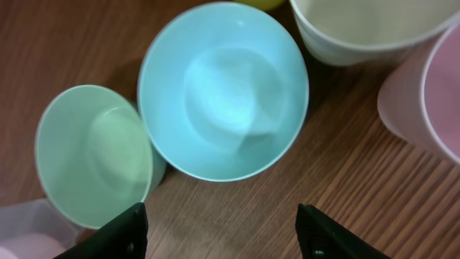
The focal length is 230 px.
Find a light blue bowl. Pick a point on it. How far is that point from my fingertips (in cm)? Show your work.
Where the fingertips would meet: at (227, 214), depth ≈ 9.5 cm
Light blue bowl: at (223, 91), depth ≈ 20.3 cm
Ahead = object depth − fingertip depth = 20.3 − 9.5 = 10.8 cm
Right of the fingertips ≈ -0.3 cm
Down from the fingertips ≈ -6.8 cm
Distance = √(ahead² + right² + down²) = √(10.8² + (-0.3)² + (-6.8)²) = 12.8 cm
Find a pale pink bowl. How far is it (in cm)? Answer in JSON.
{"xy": [431, 93], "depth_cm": 16.2}
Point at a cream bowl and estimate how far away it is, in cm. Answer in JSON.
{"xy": [366, 29], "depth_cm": 17.1}
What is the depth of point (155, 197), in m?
0.230
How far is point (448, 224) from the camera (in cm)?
16.6
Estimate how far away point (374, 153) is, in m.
0.176
